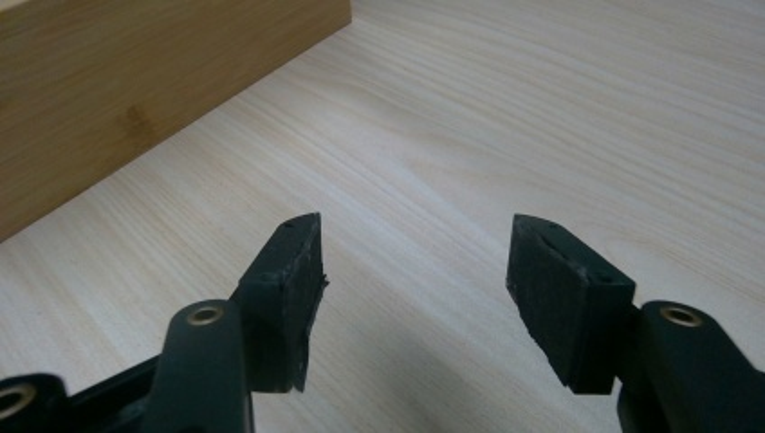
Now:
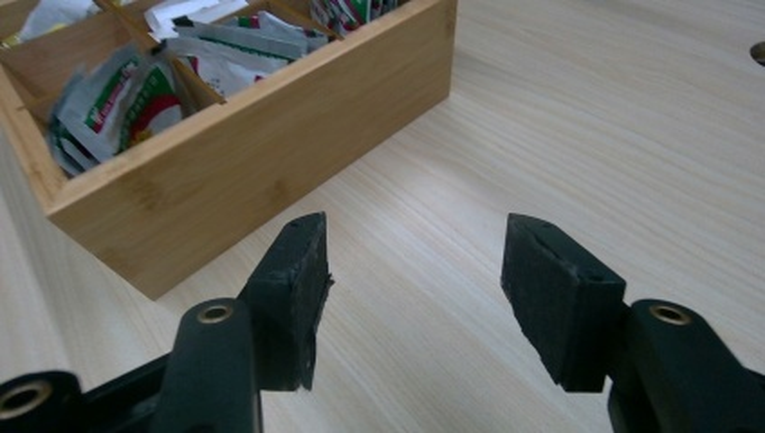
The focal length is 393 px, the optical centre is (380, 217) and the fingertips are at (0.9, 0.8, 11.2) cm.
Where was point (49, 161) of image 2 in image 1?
out of view
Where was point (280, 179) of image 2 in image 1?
[135, 105]
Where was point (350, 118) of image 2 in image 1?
[220, 34]
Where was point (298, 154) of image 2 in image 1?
[154, 75]
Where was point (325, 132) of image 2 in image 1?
[188, 49]
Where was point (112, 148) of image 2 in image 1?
out of view
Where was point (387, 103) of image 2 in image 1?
[268, 21]
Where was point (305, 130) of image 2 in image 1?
[157, 43]
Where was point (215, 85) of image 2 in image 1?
out of view
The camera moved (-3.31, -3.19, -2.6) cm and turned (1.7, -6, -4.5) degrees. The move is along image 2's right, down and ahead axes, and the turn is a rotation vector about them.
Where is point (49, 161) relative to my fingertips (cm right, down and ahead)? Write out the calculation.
In image 1: out of view, so can't triangulate
Estimated depth ≈ 15.8 cm
Right of the camera ≈ -13.5 cm
Down from the camera ≈ -2.3 cm
Offset = (right, down, depth) − fingertips = (-13.5, -2.3, 15.8) − (0.9, 0.8, 11.2) = (-14.4, -3.1, 4.6) cm
Between the fingers? no
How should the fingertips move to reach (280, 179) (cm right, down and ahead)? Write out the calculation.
In image 1: (135, 105)
Lens distortion: small
Without the rotation = (135, 105) rotated by (-1.7, 6, 4.5) degrees = (199, 107)
Parallax in x = 199 − 280 = -81 px
Pixels from centre = 199 − 380 = -181 px
Depth = (focal length × move right − pixels from centre × move ahead) / parallax = (393 × (-3.31) − (-181) × (-2.6)) / (-81) = (-1300.83 − 470.6) / (-81) = -1771.43 / (-81) = 21.9 cm
Right of the camera = (x − centre x) × depth / focal length = (280 − 380) × 21.9 / 393 = -5.6 cm
Down from the camera = (y − centre y) × depth / focal length = (179 − 217) × 21.9 / 393 = -2.1 cm
Offset = (right, down, depth) − fingertips = (-5.6, -2.1, 21.9) − (0.9, 0.8, 11.2) = (-6.5, -2.9, 10.7) cm
Between the fingers? no
